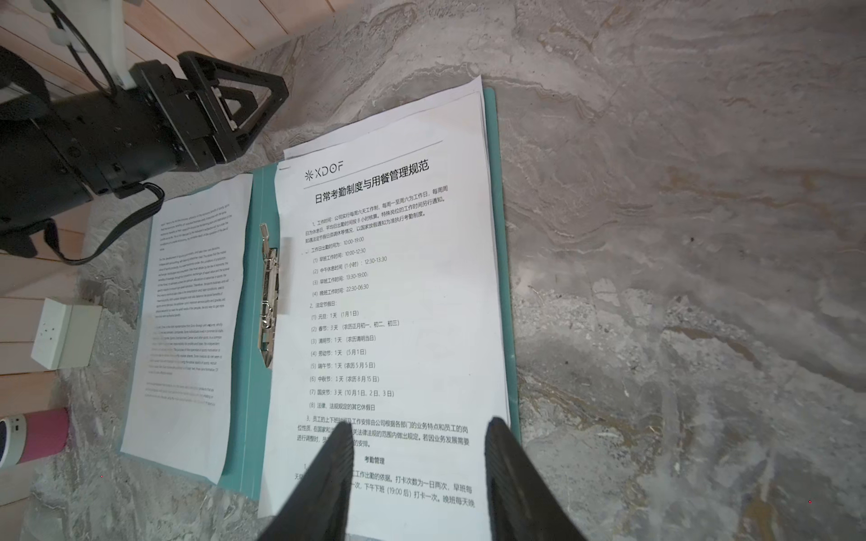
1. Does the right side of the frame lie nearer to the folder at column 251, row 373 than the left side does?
No
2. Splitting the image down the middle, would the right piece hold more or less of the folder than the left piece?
Less
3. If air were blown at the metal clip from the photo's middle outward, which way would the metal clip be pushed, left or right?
Left
